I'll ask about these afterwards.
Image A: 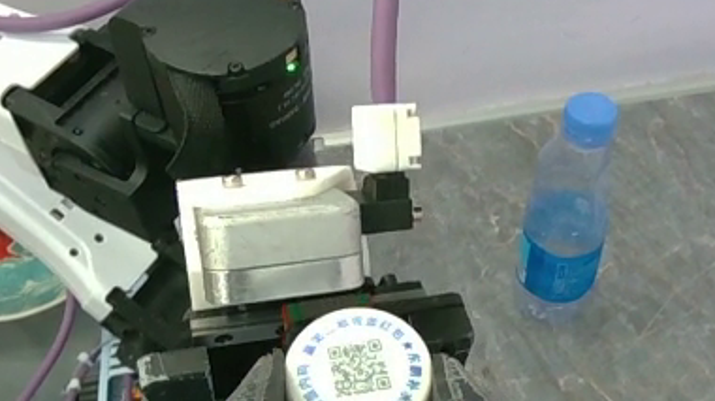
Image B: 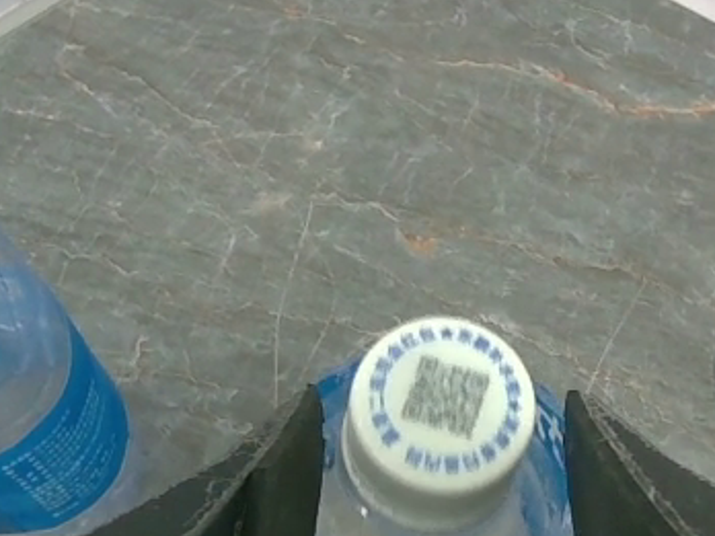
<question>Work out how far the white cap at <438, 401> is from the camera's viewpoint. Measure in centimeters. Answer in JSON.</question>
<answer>{"estimate_cm": 13}</answer>
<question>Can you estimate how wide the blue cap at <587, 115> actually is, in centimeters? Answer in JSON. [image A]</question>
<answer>{"estimate_cm": 3}</answer>
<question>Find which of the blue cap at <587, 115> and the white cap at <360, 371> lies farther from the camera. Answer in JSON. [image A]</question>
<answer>{"estimate": "blue cap"}</answer>
